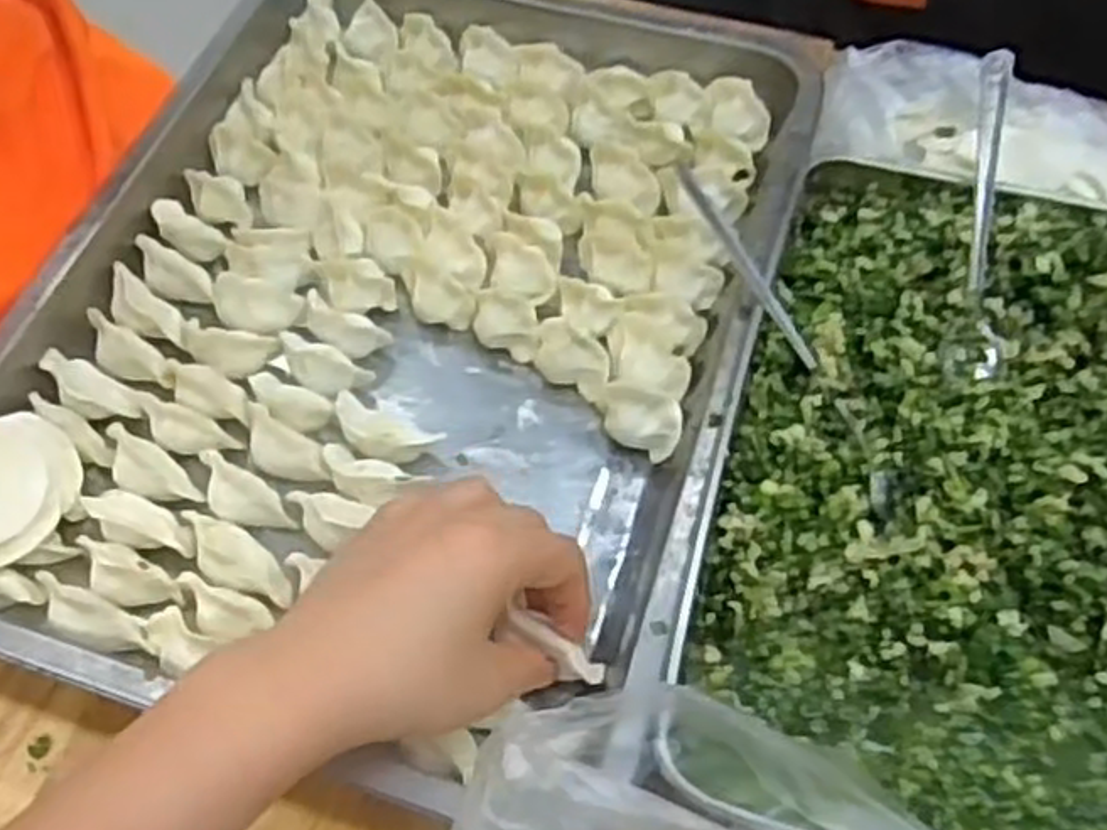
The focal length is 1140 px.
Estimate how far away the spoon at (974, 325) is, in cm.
54.9
